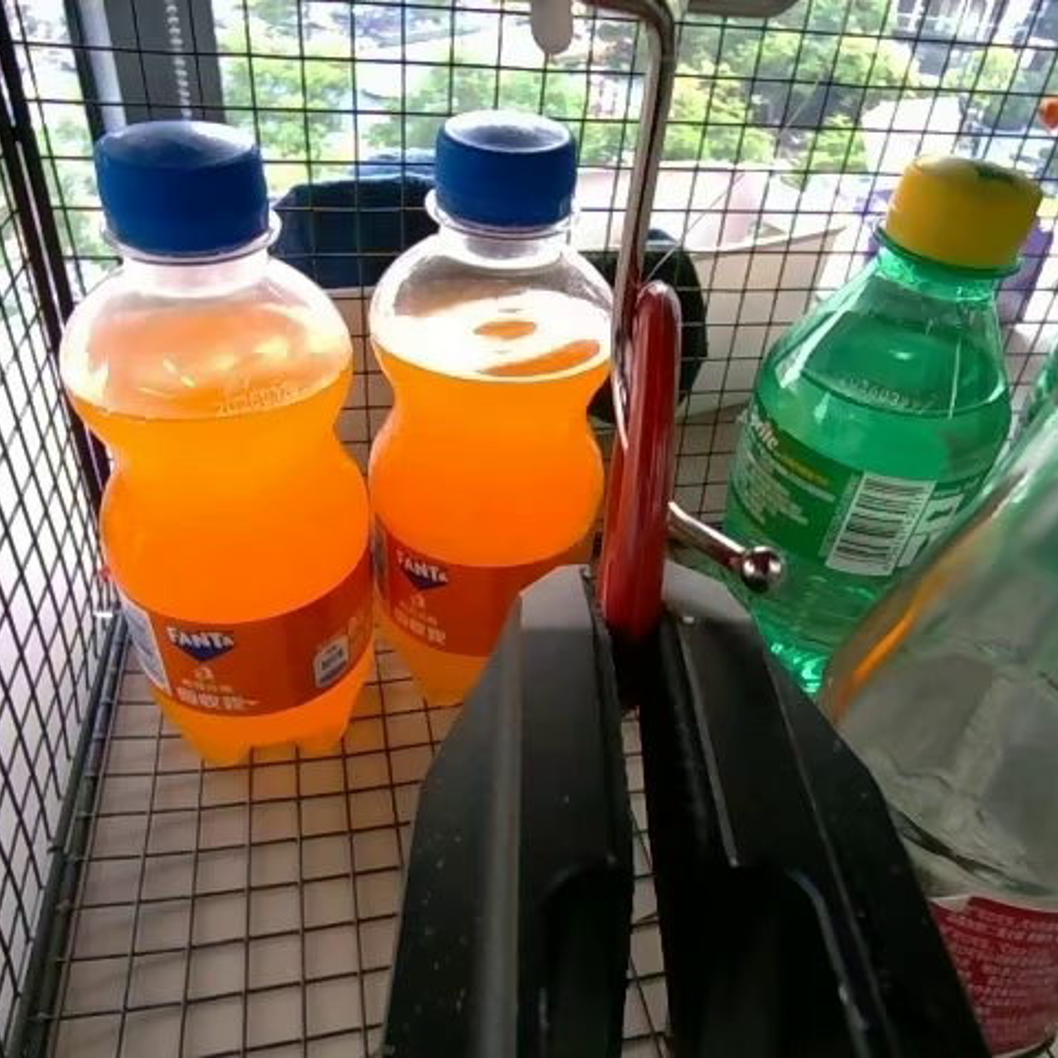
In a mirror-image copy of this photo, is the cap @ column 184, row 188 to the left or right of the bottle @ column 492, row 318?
Right
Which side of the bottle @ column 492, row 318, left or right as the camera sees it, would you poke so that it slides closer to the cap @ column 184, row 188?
Right
